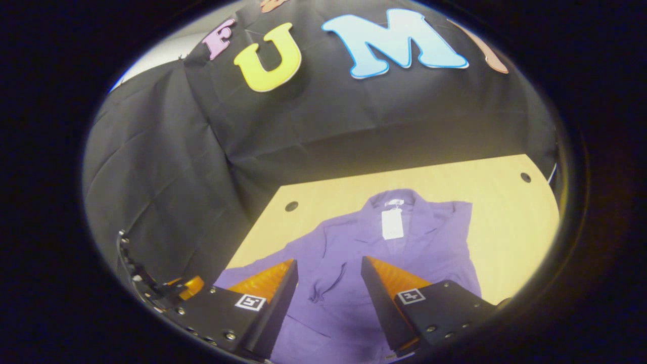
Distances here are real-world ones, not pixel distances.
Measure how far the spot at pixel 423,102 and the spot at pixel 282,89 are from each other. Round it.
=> 45 centimetres
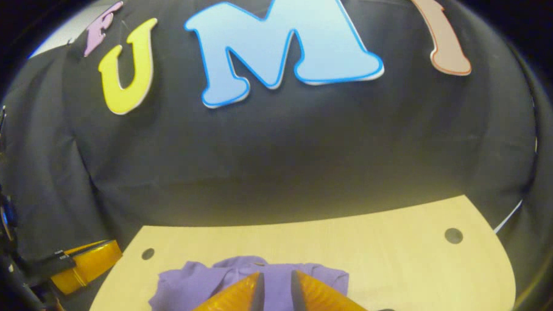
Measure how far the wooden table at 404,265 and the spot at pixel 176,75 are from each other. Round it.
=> 67 centimetres
